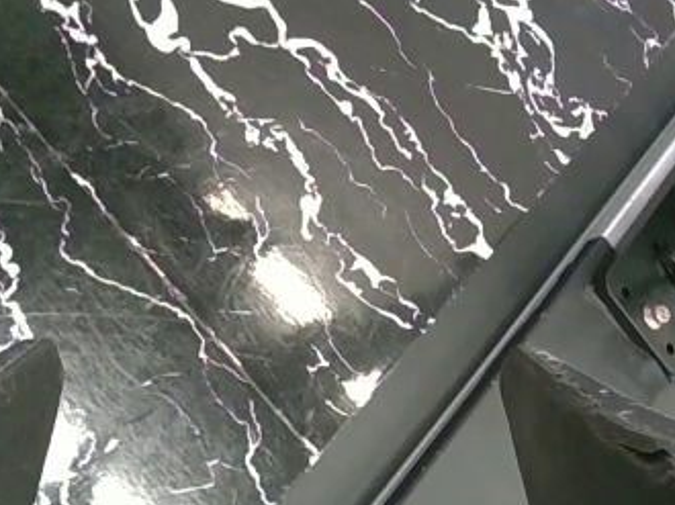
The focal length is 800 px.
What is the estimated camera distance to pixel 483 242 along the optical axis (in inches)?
15.90

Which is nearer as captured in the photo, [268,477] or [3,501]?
[3,501]

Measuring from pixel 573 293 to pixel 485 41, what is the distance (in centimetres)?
14.4

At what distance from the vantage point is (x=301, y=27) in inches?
15.12

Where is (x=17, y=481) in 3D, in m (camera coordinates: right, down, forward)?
(-0.051, 0.037, 0.124)

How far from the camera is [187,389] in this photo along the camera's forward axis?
1.020 ft

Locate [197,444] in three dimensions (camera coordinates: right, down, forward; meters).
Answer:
(-0.055, 0.075, 0.307)

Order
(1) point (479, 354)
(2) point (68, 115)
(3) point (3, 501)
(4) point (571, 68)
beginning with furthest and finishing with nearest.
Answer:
(4) point (571, 68)
(1) point (479, 354)
(2) point (68, 115)
(3) point (3, 501)

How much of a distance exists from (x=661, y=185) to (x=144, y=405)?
0.327m

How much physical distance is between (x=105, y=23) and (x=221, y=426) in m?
0.176

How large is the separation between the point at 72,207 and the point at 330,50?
152 millimetres

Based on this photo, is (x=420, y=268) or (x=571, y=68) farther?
(x=571, y=68)

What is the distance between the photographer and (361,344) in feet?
1.164

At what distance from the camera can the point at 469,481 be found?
1.185ft

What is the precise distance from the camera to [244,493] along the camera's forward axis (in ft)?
1.021

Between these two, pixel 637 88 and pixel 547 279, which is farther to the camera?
pixel 637 88

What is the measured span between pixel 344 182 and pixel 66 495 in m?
0.182

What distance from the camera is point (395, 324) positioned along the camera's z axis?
0.366 metres

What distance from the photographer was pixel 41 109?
1.021 ft

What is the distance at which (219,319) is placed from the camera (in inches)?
12.79

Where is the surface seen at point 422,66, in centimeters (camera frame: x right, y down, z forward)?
(4.3, -9.6, 41.5)

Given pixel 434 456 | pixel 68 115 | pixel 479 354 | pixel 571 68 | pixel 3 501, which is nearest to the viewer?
pixel 3 501

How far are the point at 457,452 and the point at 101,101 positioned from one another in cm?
21.8
